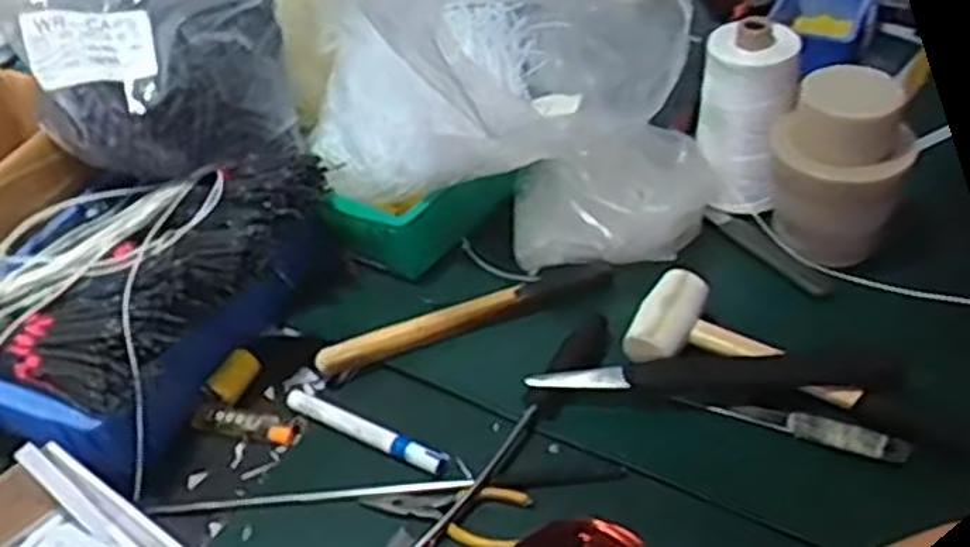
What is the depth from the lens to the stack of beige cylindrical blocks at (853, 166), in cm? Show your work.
Opposite edges: (844, 65), (844, 267)
Real size parallel to the image plane ≈ 17.0 cm
Size in the image = 267 - 65 = 202 px
Focal length ≈ 950 px
Depth = focal length × real size / size in the image = 950 × 17.0 / 202 = 80.0 cm
